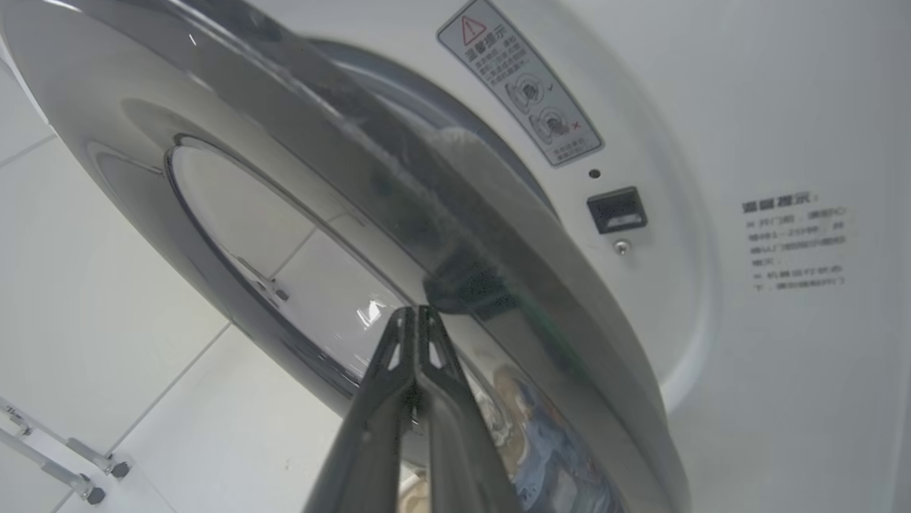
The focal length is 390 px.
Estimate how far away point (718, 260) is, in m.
0.16
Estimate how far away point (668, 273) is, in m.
0.18
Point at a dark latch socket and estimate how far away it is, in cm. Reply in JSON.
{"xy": [616, 211], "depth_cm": 17.5}
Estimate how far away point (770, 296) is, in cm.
15.9
